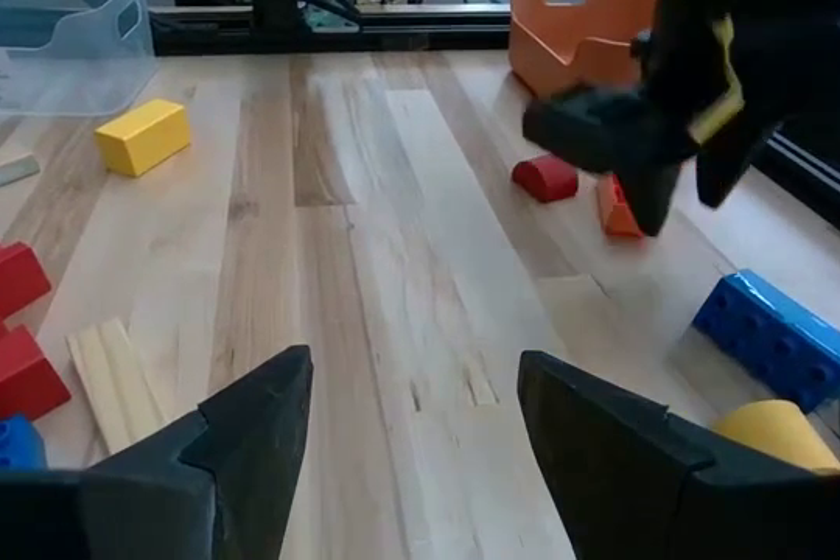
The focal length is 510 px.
right or left: gripper position relative to the blue block @ (791, 349) in the photo?
Answer: left
The blue block @ (791, 349) doesn't move, so does the yellow block @ (148, 134) have to travel farther from the camera or closer to the camera to get to it?
Answer: closer
The yellow block @ (148, 134): which way does the blue block @ (791, 349) have to move to get there, right or left?
Answer: left
Image question: is the yellow block @ (148, 134) up or down from the blue block @ (791, 349)?
Answer: up
